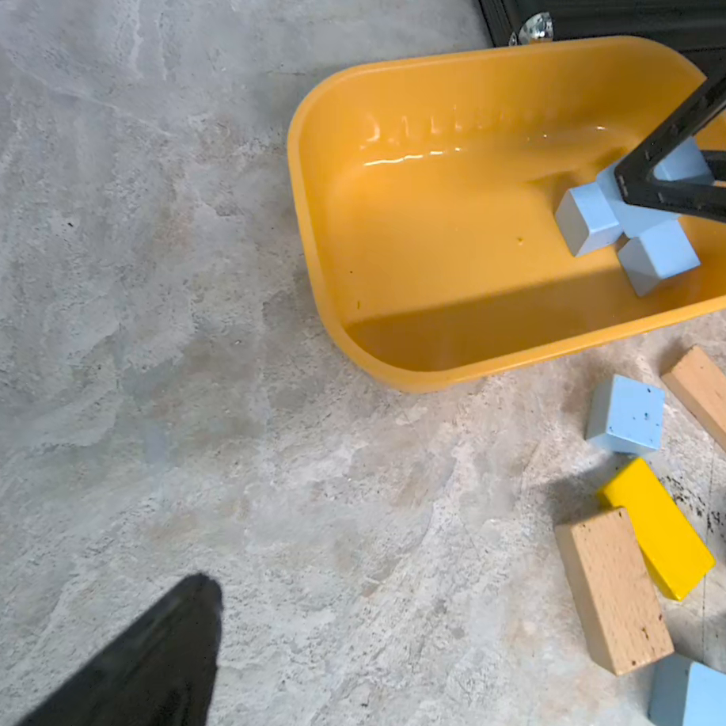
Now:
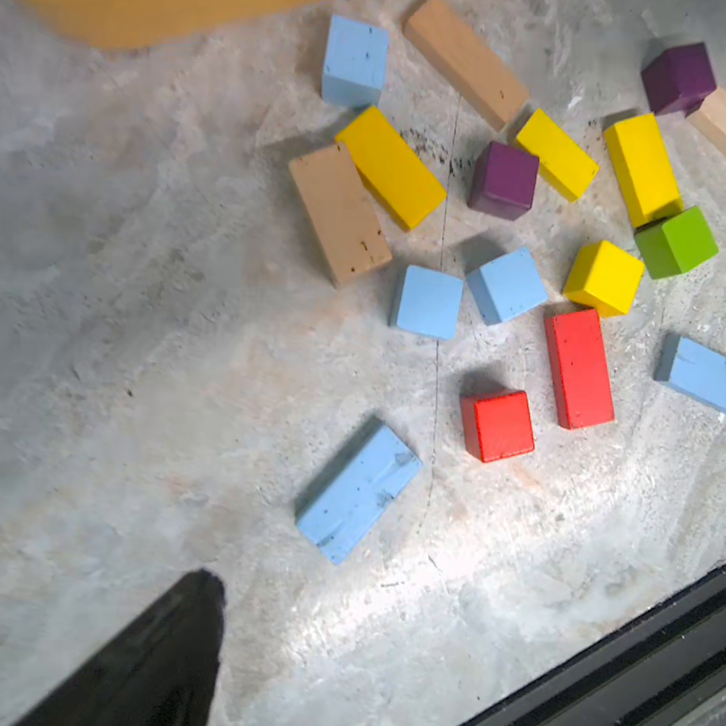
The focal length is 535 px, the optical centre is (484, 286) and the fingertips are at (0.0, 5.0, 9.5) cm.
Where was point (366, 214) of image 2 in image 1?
[646, 594]
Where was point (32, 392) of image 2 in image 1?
out of view
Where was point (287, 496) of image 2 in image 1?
out of view
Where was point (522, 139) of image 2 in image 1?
out of view
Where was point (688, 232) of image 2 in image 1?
out of view
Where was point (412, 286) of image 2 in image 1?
[698, 698]
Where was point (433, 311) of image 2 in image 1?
out of view
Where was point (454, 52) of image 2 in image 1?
[716, 403]
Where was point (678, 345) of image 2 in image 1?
out of view
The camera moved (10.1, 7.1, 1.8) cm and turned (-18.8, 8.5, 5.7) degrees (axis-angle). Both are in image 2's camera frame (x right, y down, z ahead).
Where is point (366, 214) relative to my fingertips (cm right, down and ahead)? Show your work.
Match in image 1: (646, 594)
Lens distortion: small
With the camera's turn undone = (646, 594) rotated by (18.8, -8.5, -5.7) degrees = (566, 374)
Shift in x = 566 - 366 = 200 px
Pixels from centre = 566 - 484 = 82 px
Depth = (focal length × move right - pixels from centre × move ahead) / shift = (535 × 10.1 - 82 × 1.8) / 200 = (5403.5 - 147.6) / 200 = 5255.9 / 200 = 26.3 cm
Right of the camera ≈ -5.8 cm
Down from the camera ≈ -3.3 cm
Offset = (right, down, depth) - fingertips = (-5.8, -3.3, 26.3) - (0.0, 5.0, 9.5) = (-5.8, -8.3, 16.8) cm
Between the fingers? no
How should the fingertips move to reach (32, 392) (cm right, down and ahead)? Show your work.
Match in image 1: out of view, so can't triangulate
Estimated depth ≈ 24.0 cm
Right of the camera ≈ -20.3 cm
Down from the camera ≈ 4.4 cm
Offset = (right, down, depth) - fingertips = (-20.3, 4.4, 24.0) - (0.0, 5.0, 9.5) = (-20.3, -0.6, 14.5) cm
Between the fingers? no
